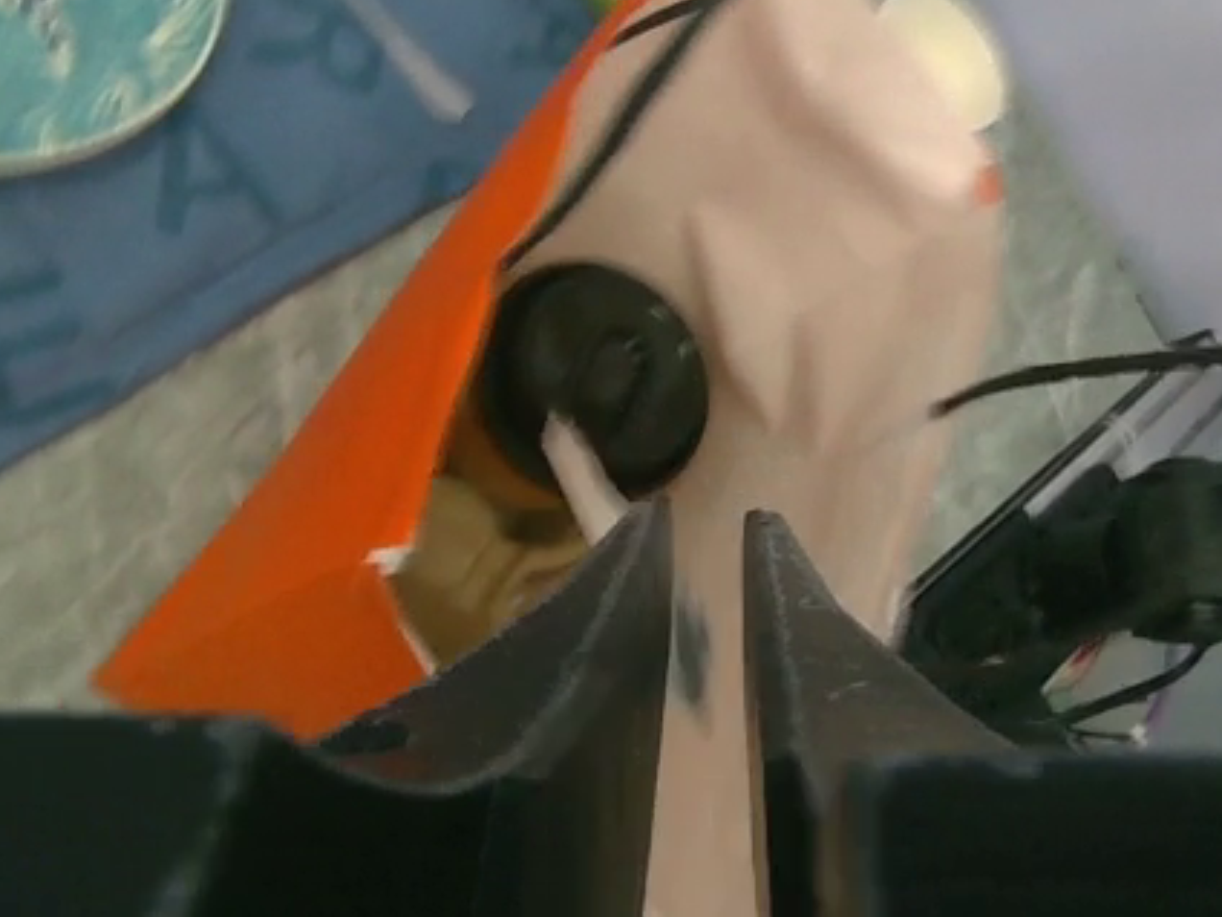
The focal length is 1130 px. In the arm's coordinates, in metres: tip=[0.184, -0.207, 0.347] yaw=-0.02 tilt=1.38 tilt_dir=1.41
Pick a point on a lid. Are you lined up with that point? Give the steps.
Lid: at (598, 373)
Going straight down, the gripper lands at: (212, 774)
Gap right in the picture ≈ 0.074 m
Gap up in the picture ≈ 0.124 m
Picture right, in the arm's axes = (cos(yaw), sin(yaw)) = (cos(-0.02), sin(-0.02)) = (1.000, -0.020)
Picture up, in the arm's axes = (-sin(yaw), cos(yaw)) = (0.020, 1.000)
Move = gap right × picture right + gap up × picture up = 0.074 × (1.000, -0.020) + 0.124 × (0.020, 1.000) = (0.076, 0.123) m
New position = tip + move = (0.184, -0.207) + (0.076, 0.123) = (0.260, -0.084) m
Distance to move = √(0.076² + 0.123²) = 0.145 m
Lined up (within 0.02 m)? 0.145 ≥ 0.02, so no
